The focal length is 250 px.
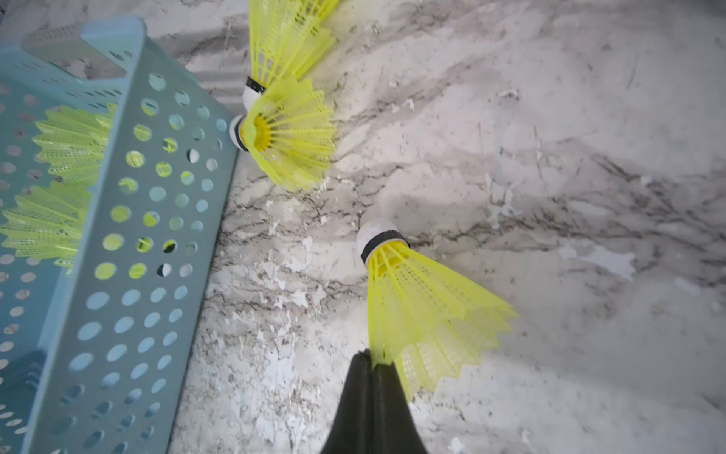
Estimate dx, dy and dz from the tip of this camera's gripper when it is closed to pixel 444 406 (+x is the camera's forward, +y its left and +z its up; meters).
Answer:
(0.046, -0.044, -0.043)

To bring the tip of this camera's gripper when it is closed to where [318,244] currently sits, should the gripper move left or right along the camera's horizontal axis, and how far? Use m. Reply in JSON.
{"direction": "left", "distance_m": 0.033}

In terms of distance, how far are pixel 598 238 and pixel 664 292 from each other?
3.3cm

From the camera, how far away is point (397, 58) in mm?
184

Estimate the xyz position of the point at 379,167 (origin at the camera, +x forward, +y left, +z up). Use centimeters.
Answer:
(17.6, -1.0, 3.7)

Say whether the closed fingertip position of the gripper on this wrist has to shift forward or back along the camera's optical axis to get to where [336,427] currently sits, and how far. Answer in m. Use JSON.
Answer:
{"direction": "back", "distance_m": 0.032}

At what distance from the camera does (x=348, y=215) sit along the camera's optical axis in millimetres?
177

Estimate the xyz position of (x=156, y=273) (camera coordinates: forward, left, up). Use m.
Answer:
(0.157, 0.129, -0.028)

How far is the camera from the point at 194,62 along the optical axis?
0.822ft

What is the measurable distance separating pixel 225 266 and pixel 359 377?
0.532 ft

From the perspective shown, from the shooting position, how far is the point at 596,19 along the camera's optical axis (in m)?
0.149

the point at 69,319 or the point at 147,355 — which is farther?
the point at 147,355

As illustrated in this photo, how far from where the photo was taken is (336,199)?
18.1cm

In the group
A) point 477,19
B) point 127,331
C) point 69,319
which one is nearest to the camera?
point 69,319

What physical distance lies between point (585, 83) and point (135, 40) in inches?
10.16

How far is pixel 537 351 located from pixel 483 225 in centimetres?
6.7

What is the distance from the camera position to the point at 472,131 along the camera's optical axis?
0.525 feet

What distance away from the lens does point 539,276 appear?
5.41 inches

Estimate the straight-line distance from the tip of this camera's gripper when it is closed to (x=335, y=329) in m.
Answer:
0.075

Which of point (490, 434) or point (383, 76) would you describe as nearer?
point (490, 434)

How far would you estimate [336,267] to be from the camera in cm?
17.3

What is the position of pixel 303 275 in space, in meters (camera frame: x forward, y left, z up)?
(0.180, 0.043, -0.033)

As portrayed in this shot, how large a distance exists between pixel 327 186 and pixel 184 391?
0.594 feet

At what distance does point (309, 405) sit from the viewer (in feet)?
0.539

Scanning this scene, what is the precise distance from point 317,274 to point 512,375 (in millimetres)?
126

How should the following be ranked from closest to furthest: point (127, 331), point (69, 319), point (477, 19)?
point (69, 319)
point (127, 331)
point (477, 19)

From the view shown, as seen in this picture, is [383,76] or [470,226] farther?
[383,76]
